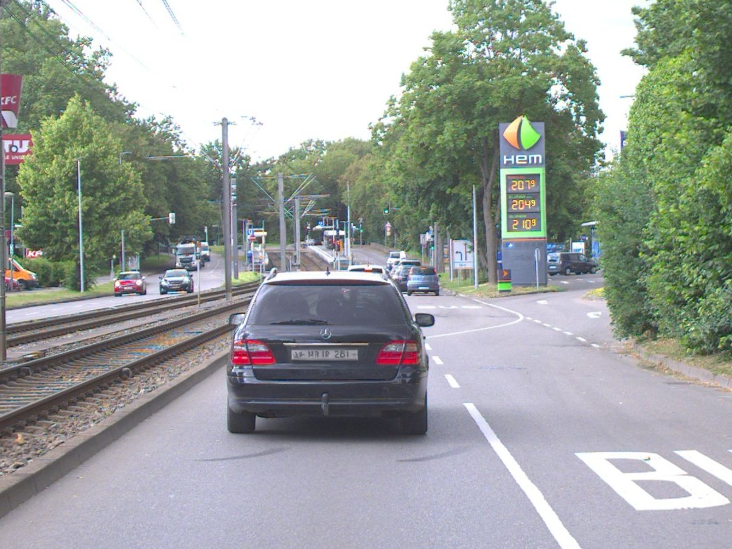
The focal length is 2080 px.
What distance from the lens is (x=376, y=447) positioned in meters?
17.8

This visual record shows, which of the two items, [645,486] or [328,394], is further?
[328,394]

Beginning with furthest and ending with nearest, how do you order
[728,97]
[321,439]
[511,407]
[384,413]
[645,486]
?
[728,97], [511,407], [321,439], [384,413], [645,486]

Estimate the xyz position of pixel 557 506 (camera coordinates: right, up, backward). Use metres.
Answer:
(1.23, -1.48, -13.42)

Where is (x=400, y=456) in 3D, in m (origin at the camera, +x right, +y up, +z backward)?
(0.28, -1.46, -16.80)

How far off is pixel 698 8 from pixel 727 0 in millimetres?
1985

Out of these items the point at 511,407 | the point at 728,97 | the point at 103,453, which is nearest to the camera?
the point at 103,453

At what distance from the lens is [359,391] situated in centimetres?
1723

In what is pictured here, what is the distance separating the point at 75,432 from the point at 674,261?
573 inches

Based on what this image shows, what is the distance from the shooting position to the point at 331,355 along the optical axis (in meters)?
17.2

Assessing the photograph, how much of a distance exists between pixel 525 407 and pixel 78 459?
840 cm

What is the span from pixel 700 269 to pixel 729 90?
2577 millimetres

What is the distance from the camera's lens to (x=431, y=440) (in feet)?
59.6

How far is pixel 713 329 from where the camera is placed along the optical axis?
29313mm

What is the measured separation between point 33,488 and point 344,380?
4528 mm

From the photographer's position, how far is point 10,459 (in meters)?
15.7

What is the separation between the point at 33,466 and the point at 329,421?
10.8 feet

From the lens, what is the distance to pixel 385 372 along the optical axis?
17.2 meters

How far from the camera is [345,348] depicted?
678 inches

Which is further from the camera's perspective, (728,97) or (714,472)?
(728,97)

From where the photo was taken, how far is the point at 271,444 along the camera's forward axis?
17.9 m

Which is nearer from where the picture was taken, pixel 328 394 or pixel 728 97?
pixel 328 394

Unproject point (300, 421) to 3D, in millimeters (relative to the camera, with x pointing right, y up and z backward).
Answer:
(-540, -1217, -17354)
